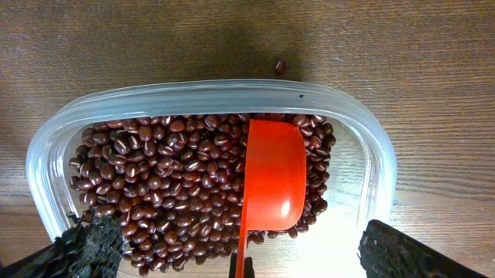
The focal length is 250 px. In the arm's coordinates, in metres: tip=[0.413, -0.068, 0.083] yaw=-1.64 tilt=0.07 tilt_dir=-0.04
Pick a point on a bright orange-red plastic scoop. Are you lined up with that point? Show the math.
Bright orange-red plastic scoop: at (275, 154)
Going straight down, the gripper lands at: (245, 201)
Gap right in the picture ≈ 0.013 m
Gap up in the picture ≈ 0.020 m
Picture right, in the arm's axes = (cos(yaw), sin(yaw)) = (cos(-1.64), sin(-1.64)) = (-0.069, -0.998)
Picture up, in the arm's axes = (-sin(yaw), cos(yaw)) = (0.998, -0.069)
Move = gap right × picture right + gap up × picture up = 0.013 × (-0.069, -0.998) + 0.020 × (0.998, -0.069) = (0.019, -0.014) m
Target = tip + move = (0.413, -0.068) + (0.019, -0.014) = (0.432, -0.082) m
Distance to move = √(0.019² + (-0.014)²) = 0.024 m
Lined up (within 0.02 m)? 0.024 ≥ 0.02, so no
